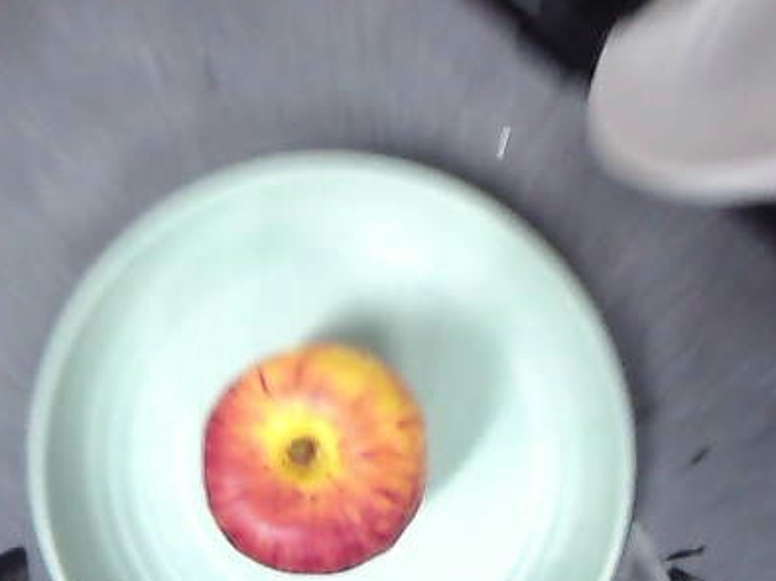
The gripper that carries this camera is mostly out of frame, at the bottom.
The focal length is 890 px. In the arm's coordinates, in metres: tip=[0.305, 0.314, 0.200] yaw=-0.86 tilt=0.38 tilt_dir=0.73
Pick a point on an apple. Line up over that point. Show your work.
Apple: at (316, 457)
Spot straight below the gripper: (338, 500)
Gap right in the picture ≈ -0.006 m
Gap up in the picture ≈ 0.012 m
Picture right, in the arm's axes = (cos(yaw), sin(yaw)) = (cos(-0.86), sin(-0.86)) = (0.652, -0.758)
Picture up, in the arm's axes = (-sin(yaw), cos(yaw)) = (0.758, 0.652)
Move = gap right × picture right + gap up × picture up = -0.006 × (0.652, -0.758) + 0.012 × (0.758, 0.652) = (0.005, 0.012) m
Target = tip + move = (0.305, 0.314) + (0.005, 0.012) = (0.310, 0.326) m
Length of the move = √(0.005² + 0.012²) = 0.013 m
Lined up to begin with (within 0.02 m)? 0.013 < 0.02, so yes
